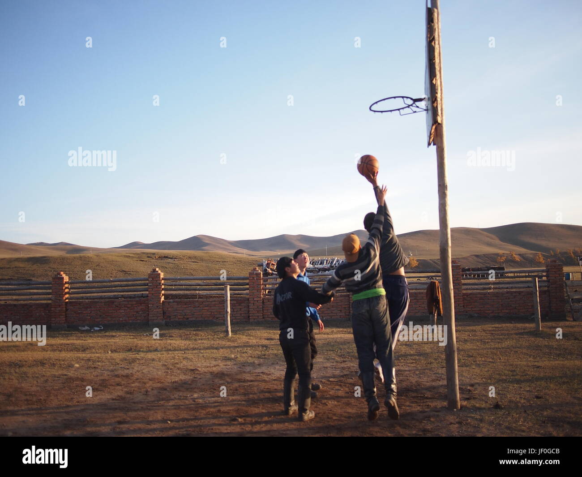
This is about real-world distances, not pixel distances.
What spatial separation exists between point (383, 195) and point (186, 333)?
28.2 ft

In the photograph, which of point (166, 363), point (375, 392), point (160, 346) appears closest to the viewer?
point (375, 392)

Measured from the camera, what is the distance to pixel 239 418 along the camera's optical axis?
4.63m

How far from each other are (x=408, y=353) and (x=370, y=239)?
4.70 meters

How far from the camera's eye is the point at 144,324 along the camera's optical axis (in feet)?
44.6

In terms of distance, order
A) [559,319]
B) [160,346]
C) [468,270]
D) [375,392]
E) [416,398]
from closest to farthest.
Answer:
[375,392]
[416,398]
[160,346]
[559,319]
[468,270]

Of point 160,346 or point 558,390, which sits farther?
point 160,346

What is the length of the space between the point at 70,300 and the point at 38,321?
1137 millimetres

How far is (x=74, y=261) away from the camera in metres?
49.5

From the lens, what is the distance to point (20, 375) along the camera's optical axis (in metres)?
6.84

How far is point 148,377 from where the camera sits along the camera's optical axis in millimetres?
6703

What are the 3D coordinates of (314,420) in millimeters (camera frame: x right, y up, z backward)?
(252, -1918, -4543)

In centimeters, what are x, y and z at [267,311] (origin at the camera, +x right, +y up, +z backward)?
(-77, -237, -1395)

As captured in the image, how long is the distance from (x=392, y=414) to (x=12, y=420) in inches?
160

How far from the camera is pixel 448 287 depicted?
16.1ft

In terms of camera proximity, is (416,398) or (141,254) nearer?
(416,398)

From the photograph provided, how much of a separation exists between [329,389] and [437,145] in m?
3.46

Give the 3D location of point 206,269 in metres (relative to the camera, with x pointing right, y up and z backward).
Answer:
(-9.93, -3.69, -50.81)

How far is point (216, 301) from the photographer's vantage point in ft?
45.0

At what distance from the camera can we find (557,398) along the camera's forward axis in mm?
5086

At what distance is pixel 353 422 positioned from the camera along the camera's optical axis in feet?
14.6

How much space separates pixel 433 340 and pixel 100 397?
23.9ft

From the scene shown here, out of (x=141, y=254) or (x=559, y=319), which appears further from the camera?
(x=141, y=254)
